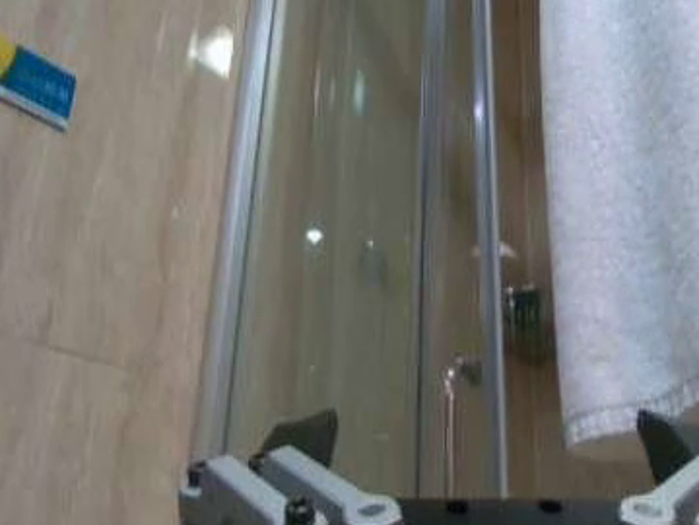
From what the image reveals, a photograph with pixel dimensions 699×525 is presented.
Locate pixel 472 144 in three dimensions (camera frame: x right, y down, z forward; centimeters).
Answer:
(13.5, -9.6, 68.5)

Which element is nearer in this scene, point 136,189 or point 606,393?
point 606,393

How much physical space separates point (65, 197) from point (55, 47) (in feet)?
0.487

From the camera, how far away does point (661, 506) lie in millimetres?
126

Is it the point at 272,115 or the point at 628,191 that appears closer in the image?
the point at 628,191

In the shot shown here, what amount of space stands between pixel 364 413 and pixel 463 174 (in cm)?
22.0

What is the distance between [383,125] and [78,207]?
0.381 m

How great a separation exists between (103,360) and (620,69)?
64.7cm

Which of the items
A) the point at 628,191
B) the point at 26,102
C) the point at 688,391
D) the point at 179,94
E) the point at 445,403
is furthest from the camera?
the point at 179,94

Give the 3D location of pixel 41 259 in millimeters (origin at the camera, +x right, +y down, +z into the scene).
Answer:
(-351, -4, 812)

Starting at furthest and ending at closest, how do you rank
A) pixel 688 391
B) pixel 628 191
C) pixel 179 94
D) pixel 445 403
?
1. pixel 179 94
2. pixel 445 403
3. pixel 628 191
4. pixel 688 391

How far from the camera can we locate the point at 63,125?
854 mm

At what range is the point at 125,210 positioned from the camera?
88.6 cm

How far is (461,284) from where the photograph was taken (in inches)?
25.57

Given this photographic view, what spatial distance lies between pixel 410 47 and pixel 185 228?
0.370 meters

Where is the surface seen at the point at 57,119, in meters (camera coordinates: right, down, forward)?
(-0.354, -0.134, 0.852)

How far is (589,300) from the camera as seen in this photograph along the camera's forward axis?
1.579 feet

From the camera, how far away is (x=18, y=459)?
760 mm

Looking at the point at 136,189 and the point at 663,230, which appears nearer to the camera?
the point at 663,230

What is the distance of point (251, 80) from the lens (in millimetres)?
1038

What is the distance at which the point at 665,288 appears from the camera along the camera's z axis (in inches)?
17.47

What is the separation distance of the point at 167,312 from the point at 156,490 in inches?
6.69

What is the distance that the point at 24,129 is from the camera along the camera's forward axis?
0.825 metres
